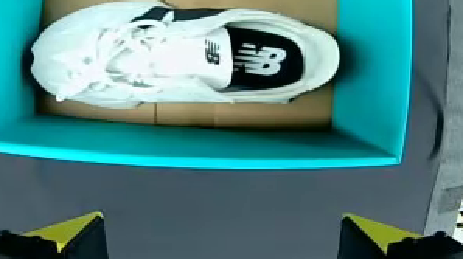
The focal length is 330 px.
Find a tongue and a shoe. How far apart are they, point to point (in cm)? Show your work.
Tongue: pixel (181, 56), depth ~ 26.5 cm
Shoe: pixel (123, 53), depth ~ 26.6 cm
Gap in the image plane ~ 5.0 cm
Depth gap = 26.6 - 26.5 = 0.1 cm
Distance = sqrt(gap in the image plane**2 + depth gap**2) = sqrt(5.0**2 + 0.1**2) = 5.0 cm
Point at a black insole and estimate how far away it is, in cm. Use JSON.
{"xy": [268, 61], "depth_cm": 31.8}
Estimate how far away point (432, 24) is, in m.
0.41
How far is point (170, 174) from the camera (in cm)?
36.9
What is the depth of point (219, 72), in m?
0.26
